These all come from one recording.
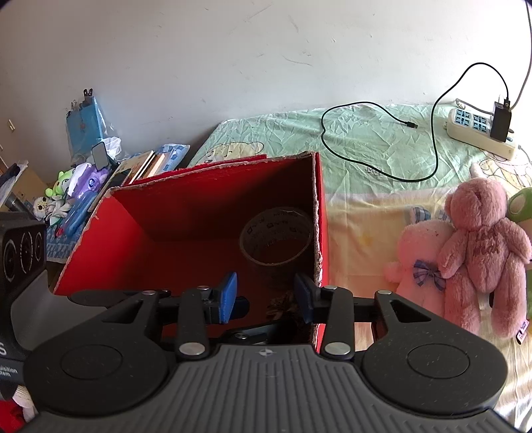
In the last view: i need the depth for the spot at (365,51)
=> It's roughly 43.1 centimetres from the lens.
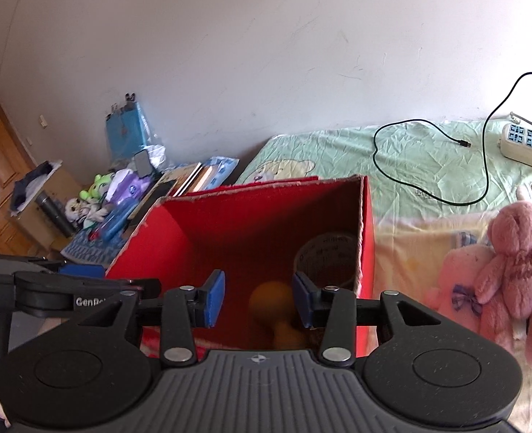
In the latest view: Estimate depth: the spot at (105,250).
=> 61.0 centimetres, roughly.
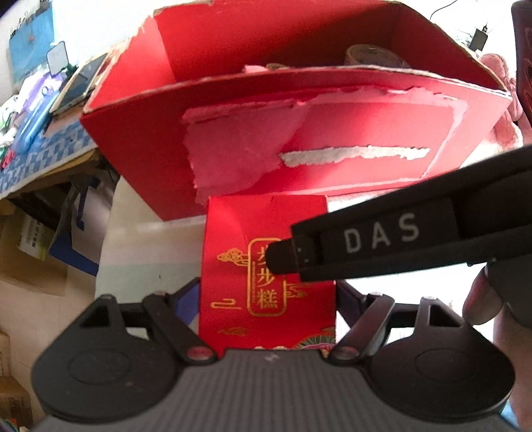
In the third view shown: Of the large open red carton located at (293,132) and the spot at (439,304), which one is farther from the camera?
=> The large open red carton located at (293,132) is the farther one.
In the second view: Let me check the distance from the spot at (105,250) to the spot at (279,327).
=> Around 55.0 centimetres.
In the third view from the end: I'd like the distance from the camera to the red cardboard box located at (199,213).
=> Roughly 32.0 centimetres.
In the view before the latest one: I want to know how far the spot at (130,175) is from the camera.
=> It's 80.0 centimetres away.
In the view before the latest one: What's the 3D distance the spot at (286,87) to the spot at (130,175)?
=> That's roughly 55.9 centimetres.
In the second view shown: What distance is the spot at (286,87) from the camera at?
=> 60.5 centimetres from the camera.
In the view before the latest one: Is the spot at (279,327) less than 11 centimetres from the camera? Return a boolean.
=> false
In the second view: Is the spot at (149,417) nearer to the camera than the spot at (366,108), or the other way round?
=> It looks like the spot at (149,417) is nearer.
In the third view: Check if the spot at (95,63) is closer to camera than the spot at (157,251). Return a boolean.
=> false
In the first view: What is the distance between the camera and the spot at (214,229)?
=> Roughly 34.2 centimetres from the viewpoint.
